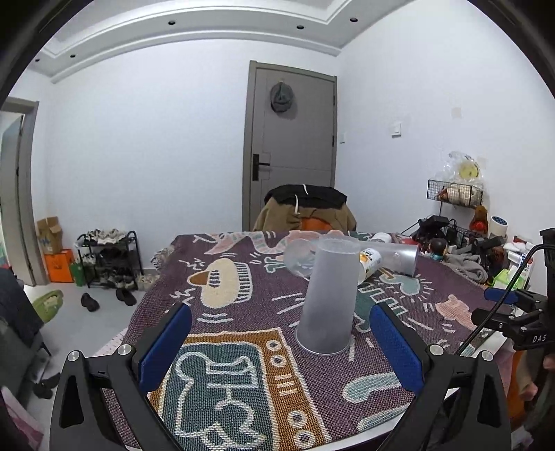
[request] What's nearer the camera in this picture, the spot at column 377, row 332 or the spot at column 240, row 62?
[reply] The spot at column 377, row 332
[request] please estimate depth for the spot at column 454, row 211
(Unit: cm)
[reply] 79.0 cm
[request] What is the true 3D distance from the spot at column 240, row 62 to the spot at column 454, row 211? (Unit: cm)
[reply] 202.8 cm
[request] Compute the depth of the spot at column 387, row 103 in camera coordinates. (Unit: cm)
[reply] 112.7 cm
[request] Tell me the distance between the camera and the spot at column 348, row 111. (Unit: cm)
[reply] 161.6 cm
